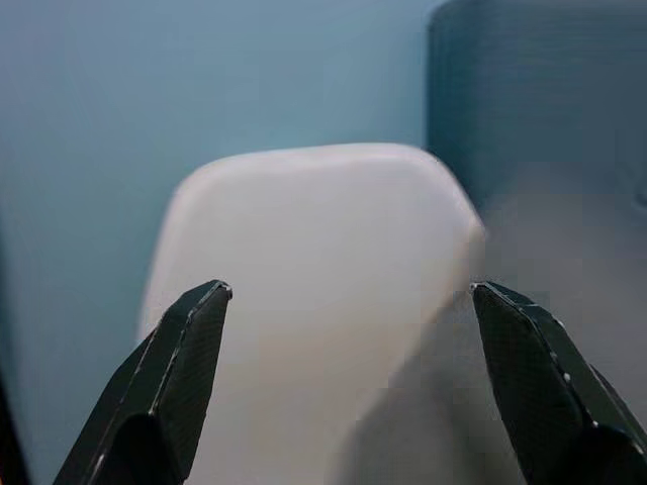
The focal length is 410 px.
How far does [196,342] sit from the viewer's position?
86 mm

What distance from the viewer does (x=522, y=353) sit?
8.5 cm

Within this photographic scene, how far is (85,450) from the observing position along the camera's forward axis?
62 mm

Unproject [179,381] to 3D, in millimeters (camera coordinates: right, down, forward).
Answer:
(-27, 26, 76)

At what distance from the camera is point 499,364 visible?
0.097m

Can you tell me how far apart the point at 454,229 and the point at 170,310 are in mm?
311

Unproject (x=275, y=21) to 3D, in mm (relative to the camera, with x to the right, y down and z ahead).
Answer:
(-47, -199, 372)

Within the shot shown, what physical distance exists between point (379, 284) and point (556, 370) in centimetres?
27.9

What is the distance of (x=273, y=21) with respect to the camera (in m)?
0.371

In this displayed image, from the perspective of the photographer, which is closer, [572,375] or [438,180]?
[572,375]

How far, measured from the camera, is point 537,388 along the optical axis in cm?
8.0

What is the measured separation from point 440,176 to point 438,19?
0.185m

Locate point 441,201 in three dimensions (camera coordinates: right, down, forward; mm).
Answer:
(98, -34, 352)

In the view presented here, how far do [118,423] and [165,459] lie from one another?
0.042 feet

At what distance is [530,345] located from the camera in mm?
82

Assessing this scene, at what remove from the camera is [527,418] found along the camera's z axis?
3.28 inches

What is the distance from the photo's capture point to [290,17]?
1.233 ft
